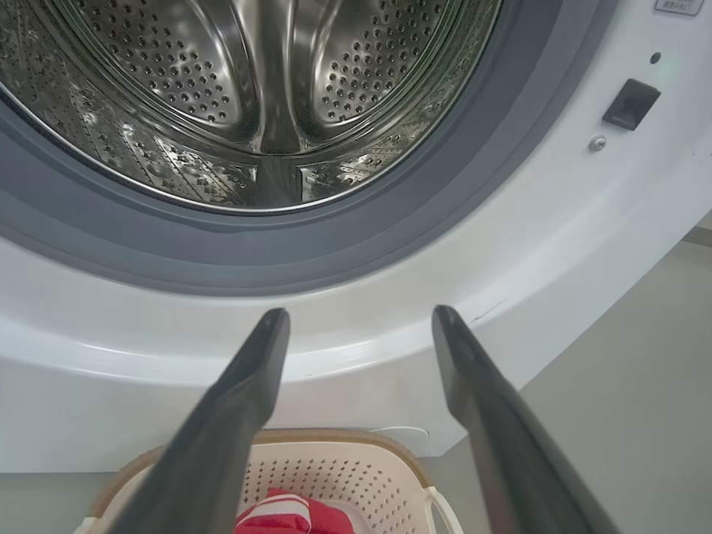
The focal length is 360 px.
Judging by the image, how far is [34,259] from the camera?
0.692 ft

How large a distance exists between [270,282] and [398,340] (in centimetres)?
11.3

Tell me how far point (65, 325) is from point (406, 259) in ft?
0.771

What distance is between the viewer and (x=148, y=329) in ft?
0.842

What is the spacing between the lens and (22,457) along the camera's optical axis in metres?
0.351

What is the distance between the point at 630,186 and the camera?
0.204 meters

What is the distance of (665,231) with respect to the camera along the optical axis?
22.2 cm

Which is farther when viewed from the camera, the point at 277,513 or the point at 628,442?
the point at 628,442

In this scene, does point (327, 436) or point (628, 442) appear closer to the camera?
point (327, 436)

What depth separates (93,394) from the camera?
302 mm

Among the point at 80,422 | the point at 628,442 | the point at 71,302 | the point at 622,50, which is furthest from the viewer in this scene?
the point at 628,442

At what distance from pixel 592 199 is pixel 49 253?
1.046 feet

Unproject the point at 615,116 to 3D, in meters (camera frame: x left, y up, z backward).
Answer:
(-0.131, 0.076, -0.182)

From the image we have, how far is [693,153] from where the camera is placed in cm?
18.5

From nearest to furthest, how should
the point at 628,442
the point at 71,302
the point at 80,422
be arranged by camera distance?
the point at 71,302
the point at 80,422
the point at 628,442

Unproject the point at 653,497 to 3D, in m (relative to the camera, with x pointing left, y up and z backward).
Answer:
(-0.538, -0.417, -0.607)

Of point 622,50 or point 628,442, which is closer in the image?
point 622,50

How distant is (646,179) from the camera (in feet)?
0.654

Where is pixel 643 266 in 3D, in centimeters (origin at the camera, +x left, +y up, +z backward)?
(-19.6, 0.0, -24.1)

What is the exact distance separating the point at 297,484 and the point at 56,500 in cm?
24.9

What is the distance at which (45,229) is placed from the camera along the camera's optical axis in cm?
19.9

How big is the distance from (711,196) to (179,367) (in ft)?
1.229

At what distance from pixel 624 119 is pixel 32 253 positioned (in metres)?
0.333
